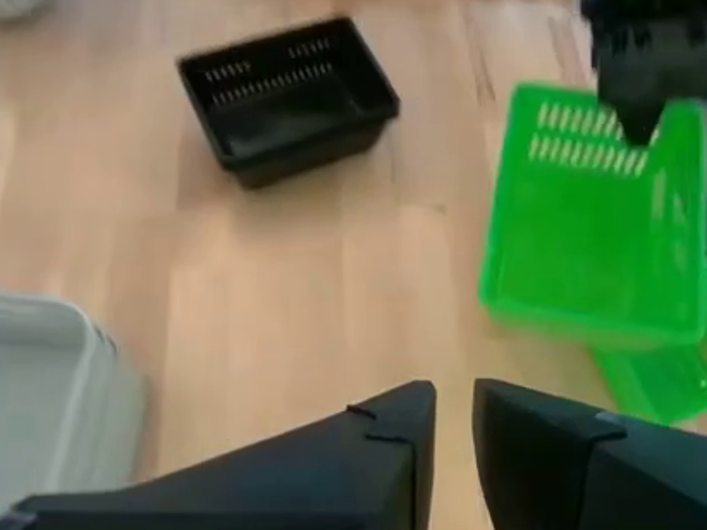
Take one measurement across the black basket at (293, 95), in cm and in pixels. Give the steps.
Actual span ~ 13.0 cm
Edges: (272, 37), (316, 166)
Span in the image = sqrt((316 - 272)**2 + (166 - 37)**2) = 136 px
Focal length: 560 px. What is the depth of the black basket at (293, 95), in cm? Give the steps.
Distance from the camera = focal length * actual span / span in the image = 560 * 13.0 / 136 = 53.5 cm
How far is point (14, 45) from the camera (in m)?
0.541
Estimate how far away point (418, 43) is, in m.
0.623
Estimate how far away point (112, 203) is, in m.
0.488
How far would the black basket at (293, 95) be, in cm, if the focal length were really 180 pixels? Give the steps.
Distance from the camera = focal length * actual span / span in the image = 180 * 13.0 / 136 = 17.2 cm
